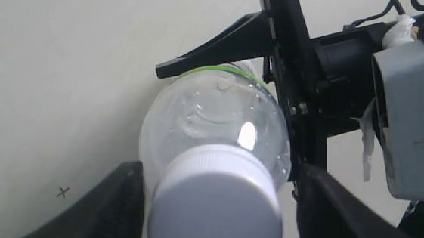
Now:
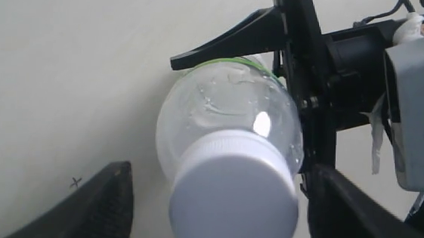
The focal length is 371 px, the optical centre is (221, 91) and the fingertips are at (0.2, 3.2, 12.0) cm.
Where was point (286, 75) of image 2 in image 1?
[275, 80]
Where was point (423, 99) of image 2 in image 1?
[412, 104]
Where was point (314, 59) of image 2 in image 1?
[303, 64]
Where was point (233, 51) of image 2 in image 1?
[221, 58]
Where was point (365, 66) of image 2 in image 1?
[354, 71]
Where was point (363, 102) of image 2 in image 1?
[353, 107]
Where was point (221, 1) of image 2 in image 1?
[210, 3]
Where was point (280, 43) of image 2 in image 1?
[268, 48]
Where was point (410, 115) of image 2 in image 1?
[398, 121]
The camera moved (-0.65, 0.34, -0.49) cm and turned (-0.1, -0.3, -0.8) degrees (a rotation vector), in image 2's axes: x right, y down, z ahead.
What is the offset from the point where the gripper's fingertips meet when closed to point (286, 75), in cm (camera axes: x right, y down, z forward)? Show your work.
Match in image 1: (275, 80)
Lens distortion: small
With the camera's turn undone = (275, 80) rotated by (0.1, 0.3, 0.8) degrees = (277, 80)
Shift in x = 277 - 286 = -9 px, too small to triangulate
Depth ~ 25.5 cm
Right of the camera = (x - centre x) * depth / focal length = (286 - 221) * 25.5 / 371 = 4.5 cm
Down from the camera = (y - centre y) * depth / focal length = (75 - 91) * 25.5 / 371 = -1.1 cm
Offset = (right, down, depth) - fingertips = (4.5, -1.1, 25.5) - (0.2, 3.2, 12.0) = (4.3, -4.3, 13.5) cm
Between the fingers? no
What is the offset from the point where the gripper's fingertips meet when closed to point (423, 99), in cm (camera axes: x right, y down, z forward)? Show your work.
Match in image 1: (412, 104)
Lens distortion: small
With the camera's turn undone = (412, 104) rotated by (0.1, 0.3, 0.8) degrees = (414, 106)
Shift in x = 414 - 423 = -9 px, too small to triangulate
Depth ~ 17.1 cm
Right of the camera = (x - centre x) * depth / focal length = (423 - 221) * 17.1 / 371 = 9.3 cm
Down from the camera = (y - centre y) * depth / focal length = (99 - 91) * 17.1 / 371 = 0.4 cm
Offset = (right, down, depth) - fingertips = (9.3, 0.4, 17.1) - (0.2, 3.2, 12.0) = (9.1, -2.8, 5.1) cm
Between the fingers? no
